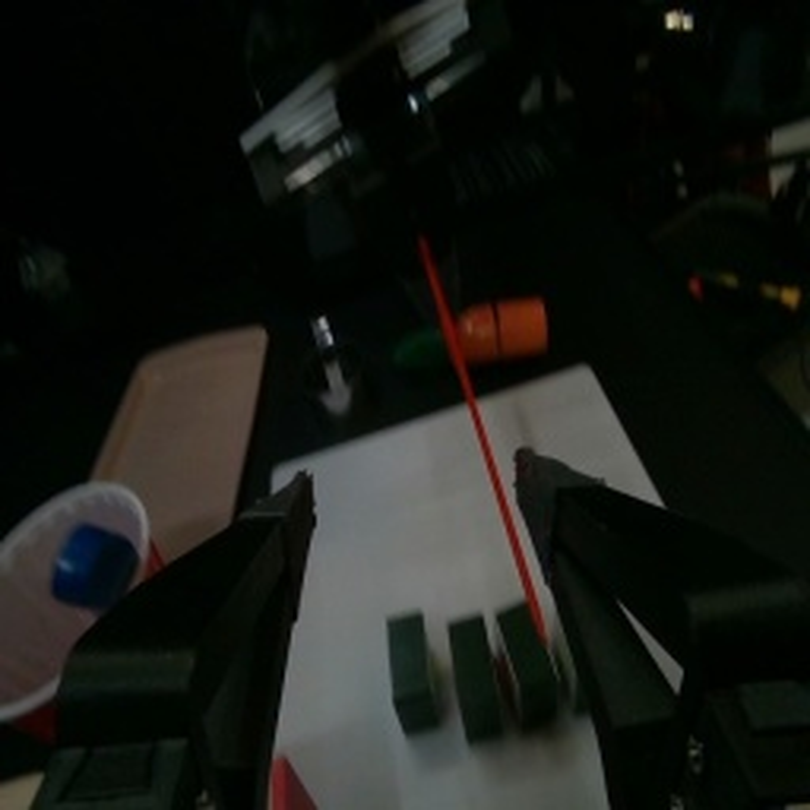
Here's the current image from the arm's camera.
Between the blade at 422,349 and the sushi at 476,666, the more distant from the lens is the blade.
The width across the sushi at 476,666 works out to 18 millimeters.
